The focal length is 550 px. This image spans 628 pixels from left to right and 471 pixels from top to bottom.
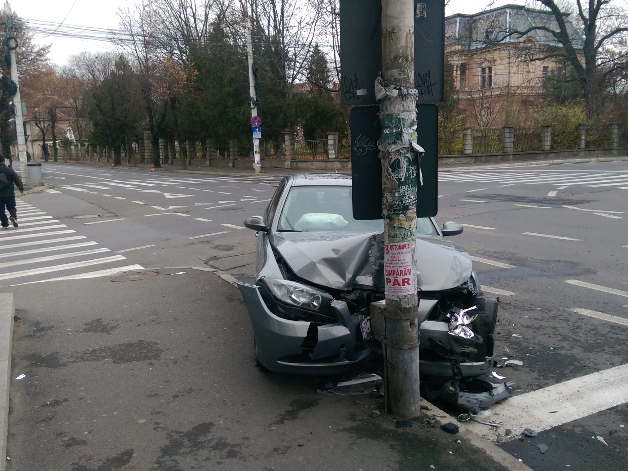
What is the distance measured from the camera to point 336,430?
378 centimetres

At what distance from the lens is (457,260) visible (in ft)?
15.2

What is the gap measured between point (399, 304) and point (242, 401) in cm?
153

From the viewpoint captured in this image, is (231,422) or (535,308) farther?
(535,308)

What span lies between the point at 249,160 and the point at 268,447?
4442 cm

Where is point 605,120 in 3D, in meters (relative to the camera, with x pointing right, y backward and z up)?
(23.51, -44.65, 9.25)

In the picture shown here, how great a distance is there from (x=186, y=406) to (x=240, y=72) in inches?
1626

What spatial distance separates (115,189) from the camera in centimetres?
2760

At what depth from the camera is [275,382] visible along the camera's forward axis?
181 inches

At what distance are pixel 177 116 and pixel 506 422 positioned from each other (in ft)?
166

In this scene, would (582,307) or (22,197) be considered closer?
(582,307)

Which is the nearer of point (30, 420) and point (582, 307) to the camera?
point (30, 420)

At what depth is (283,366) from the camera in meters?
4.17

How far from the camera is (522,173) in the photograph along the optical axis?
27.4 m

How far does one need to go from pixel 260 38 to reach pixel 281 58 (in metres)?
2.25

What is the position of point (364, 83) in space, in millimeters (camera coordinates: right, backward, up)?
(342, -3736, 1027)

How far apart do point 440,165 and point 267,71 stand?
48.3 feet

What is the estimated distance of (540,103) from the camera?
50.2 m

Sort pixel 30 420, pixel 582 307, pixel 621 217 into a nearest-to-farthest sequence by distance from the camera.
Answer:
pixel 30 420, pixel 582 307, pixel 621 217

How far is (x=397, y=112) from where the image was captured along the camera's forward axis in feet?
11.5

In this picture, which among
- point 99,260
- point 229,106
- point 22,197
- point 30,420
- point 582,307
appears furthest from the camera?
point 229,106

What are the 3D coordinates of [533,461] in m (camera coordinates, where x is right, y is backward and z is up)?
(1.36, -3.43, -1.40)

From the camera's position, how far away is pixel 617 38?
43.6 metres
